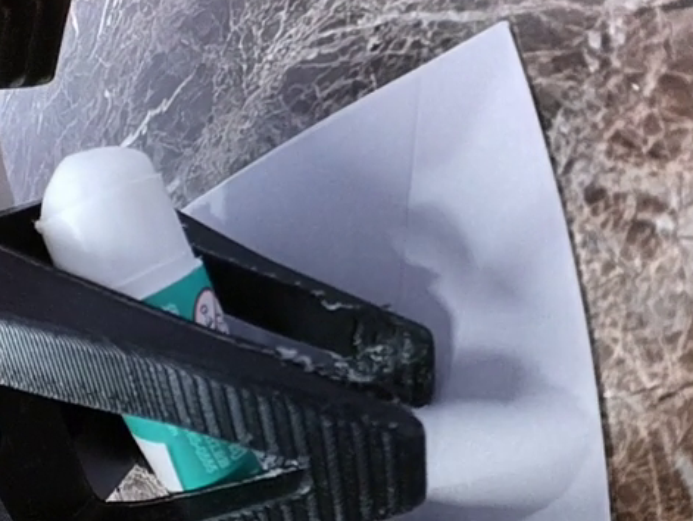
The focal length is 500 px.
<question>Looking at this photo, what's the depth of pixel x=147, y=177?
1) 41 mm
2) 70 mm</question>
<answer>2) 70 mm</answer>
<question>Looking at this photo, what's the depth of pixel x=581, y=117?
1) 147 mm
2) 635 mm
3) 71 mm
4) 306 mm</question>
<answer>3) 71 mm</answer>
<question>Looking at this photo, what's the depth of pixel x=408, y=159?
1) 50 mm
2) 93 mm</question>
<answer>2) 93 mm</answer>
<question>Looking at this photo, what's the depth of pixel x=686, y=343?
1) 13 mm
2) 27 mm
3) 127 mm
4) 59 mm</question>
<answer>4) 59 mm</answer>
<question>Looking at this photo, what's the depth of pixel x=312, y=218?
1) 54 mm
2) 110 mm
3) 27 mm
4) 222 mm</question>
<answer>2) 110 mm</answer>
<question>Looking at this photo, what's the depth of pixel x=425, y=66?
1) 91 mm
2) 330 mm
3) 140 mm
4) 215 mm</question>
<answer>1) 91 mm</answer>
